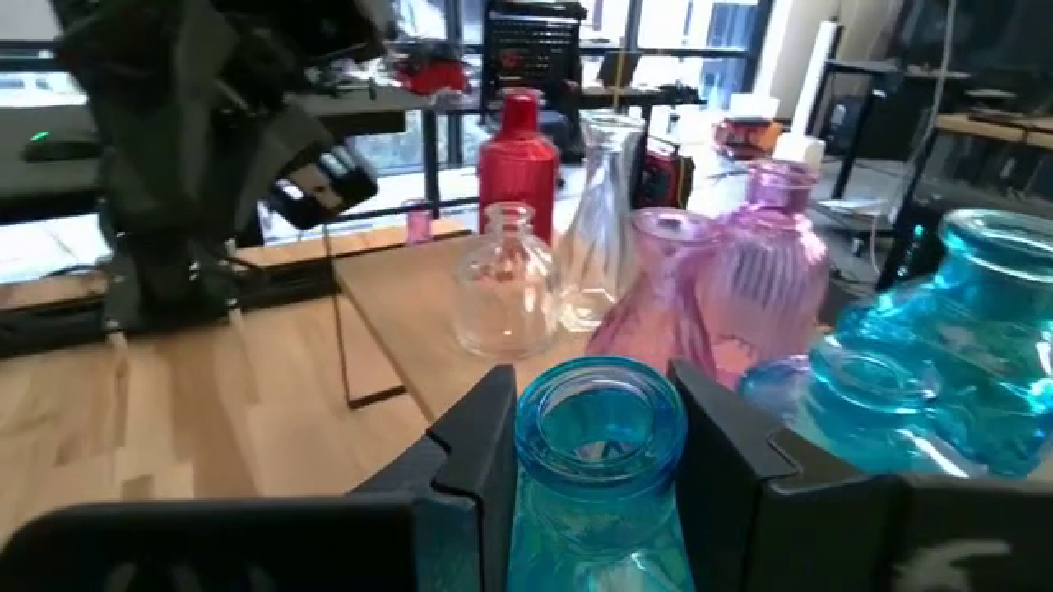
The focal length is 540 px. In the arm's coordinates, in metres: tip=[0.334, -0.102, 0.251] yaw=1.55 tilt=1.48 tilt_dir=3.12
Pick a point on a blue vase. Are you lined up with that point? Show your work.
Blue vase: at (601, 420)
Where the gripper would land, going straight down: (589, 387)
Error right in the picture: about 0.001 m
Error up in the picture: about -0.010 m
Picture right, in the arm's axes = (cos(yaw), sin(yaw)) = (cos(1.55), sin(1.55)) = (0.021, 1.000)
Picture up, in the arm's axes = (-sin(yaw), cos(yaw)) = (-1.000, 0.021)
Move = error right * picture right + error up * picture up = 0.001 * (0.021, 1.000) + (-0.010) * (-1.000, 0.021) = (0.010, 0.001) m
New position = tip + move = (0.334, -0.102) + (0.010, 0.001) = (0.344, -0.101) m
Length of the move = sqrt(0.010^2 + 0.001^2) = 0.010 m
Lined up (within 0.02 m)? 0.010 < 0.02, so yes
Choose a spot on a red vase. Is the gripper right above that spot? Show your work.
Red vase: at (517, 153)
Where the gripper would land, going straight down: (589, 387)
Error right in the picture: about -0.026 m
Error up in the picture: about 0.297 m
Picture right, in the arm's axes = (cos(yaw), sin(yaw)) = (cos(1.55), sin(1.55)) = (0.021, 1.000)
Picture up, in the arm's axes = (-sin(yaw), cos(yaw)) = (-1.000, 0.021)
Move = error right * picture right + error up * picture up = -0.026 * (0.021, 1.000) + 0.297 * (-1.000, 0.021) = (-0.298, -0.020) m
New position = tip + move = (0.334, -0.102) + (-0.298, -0.020) = (0.036, -0.122) m
Length of the move = sqrt((-0.298)^2 + (-0.020)^2) = 0.299 m
Lined up (within 0.02 m)? 0.299 >= 0.02, so no
